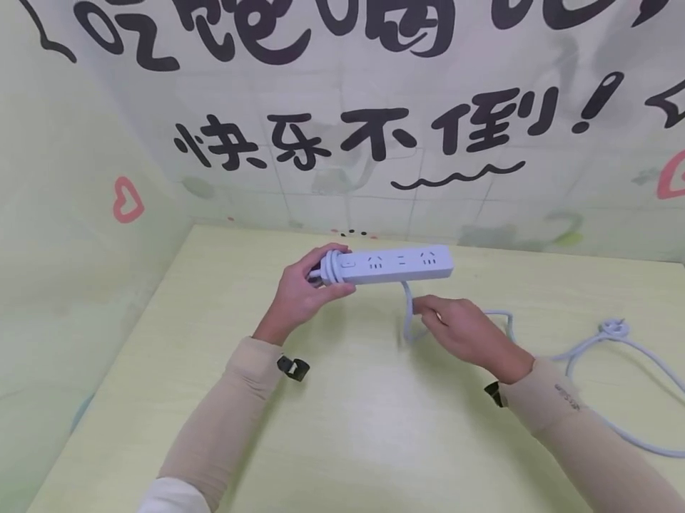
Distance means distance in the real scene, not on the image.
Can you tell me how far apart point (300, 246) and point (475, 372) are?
1.367 feet

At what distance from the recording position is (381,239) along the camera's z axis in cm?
73.1

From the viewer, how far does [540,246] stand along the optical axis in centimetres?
67.1

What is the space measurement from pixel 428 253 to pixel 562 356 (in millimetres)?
319

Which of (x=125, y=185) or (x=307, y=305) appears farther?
(x=125, y=185)

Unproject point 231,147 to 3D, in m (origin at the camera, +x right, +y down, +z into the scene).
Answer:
(-0.179, -0.194, 0.546)

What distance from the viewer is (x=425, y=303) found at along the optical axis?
0.473 m

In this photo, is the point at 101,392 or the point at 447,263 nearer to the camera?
the point at 447,263

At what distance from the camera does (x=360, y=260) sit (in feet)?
1.523

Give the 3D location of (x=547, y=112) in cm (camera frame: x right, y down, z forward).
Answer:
(27.2, -21.0, 45.6)

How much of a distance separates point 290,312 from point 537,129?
0.436 metres

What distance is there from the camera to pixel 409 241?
0.725m

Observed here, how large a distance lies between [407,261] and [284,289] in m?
0.168

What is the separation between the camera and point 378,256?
468mm

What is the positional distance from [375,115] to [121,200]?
16.57 inches

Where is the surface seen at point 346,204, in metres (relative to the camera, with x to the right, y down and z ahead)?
(0.009, -0.110, 0.651)

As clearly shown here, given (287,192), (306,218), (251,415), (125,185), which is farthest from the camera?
(306,218)

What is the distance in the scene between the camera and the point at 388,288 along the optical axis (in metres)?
0.651

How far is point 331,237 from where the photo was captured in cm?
74.2

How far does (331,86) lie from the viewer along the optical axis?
44.7 centimetres

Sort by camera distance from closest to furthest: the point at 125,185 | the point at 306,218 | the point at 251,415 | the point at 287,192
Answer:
the point at 251,415 < the point at 125,185 < the point at 287,192 < the point at 306,218

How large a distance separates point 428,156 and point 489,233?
0.243 metres

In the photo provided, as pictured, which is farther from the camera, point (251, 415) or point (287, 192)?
point (287, 192)
